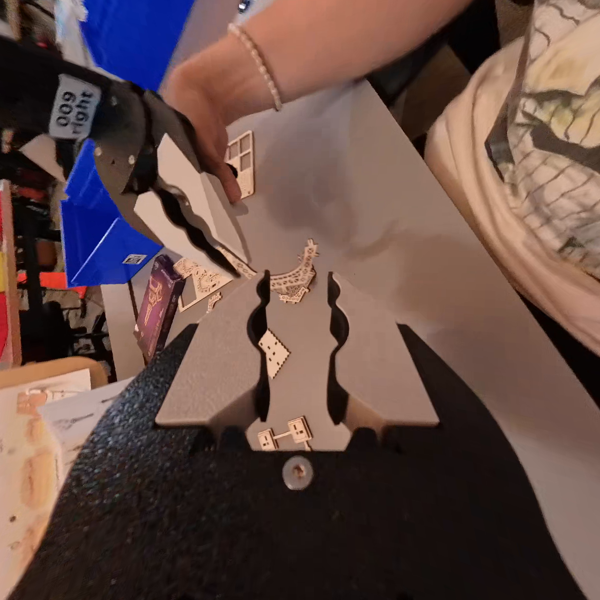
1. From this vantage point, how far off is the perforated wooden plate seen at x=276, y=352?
0.319 m
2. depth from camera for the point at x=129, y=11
0.420 m
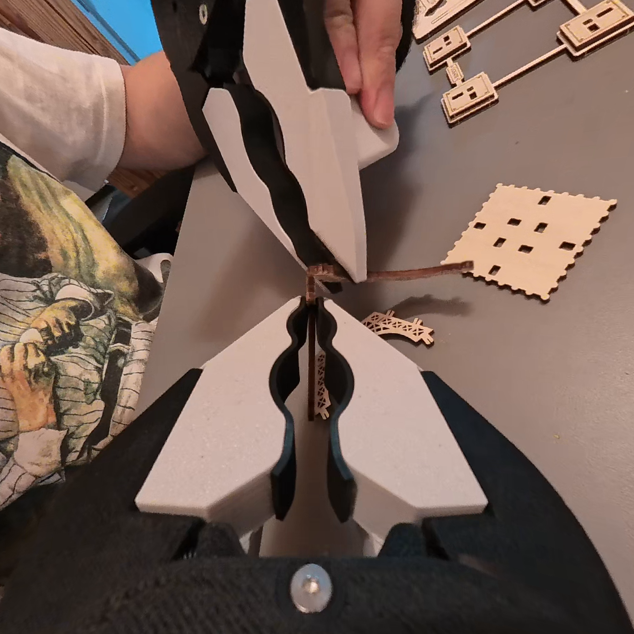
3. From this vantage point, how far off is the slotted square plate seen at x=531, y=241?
0.151 m
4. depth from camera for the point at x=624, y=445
0.108 m
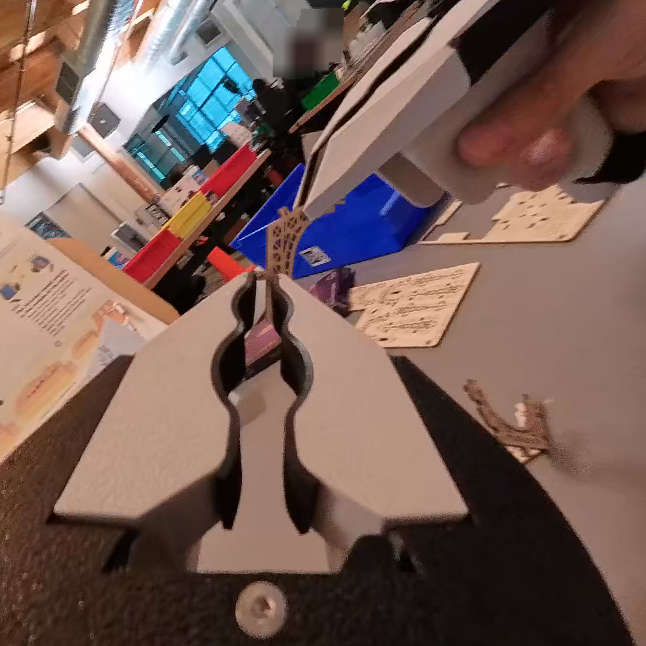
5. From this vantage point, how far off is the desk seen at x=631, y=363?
0.233 m
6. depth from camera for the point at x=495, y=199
0.432 m
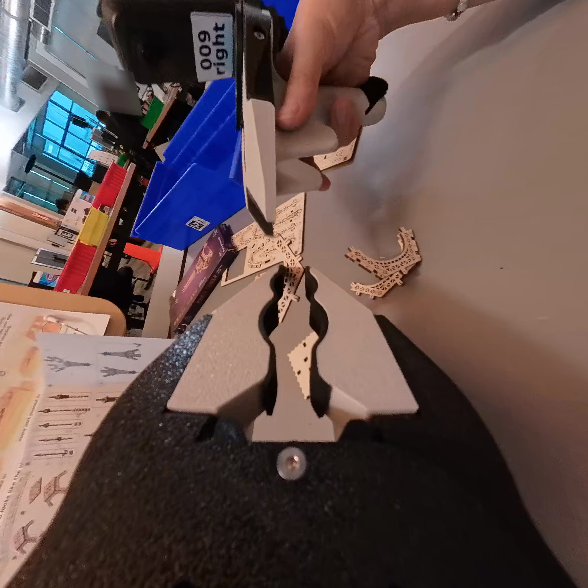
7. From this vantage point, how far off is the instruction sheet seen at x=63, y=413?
0.309 m
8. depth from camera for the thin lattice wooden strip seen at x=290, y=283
0.151 m
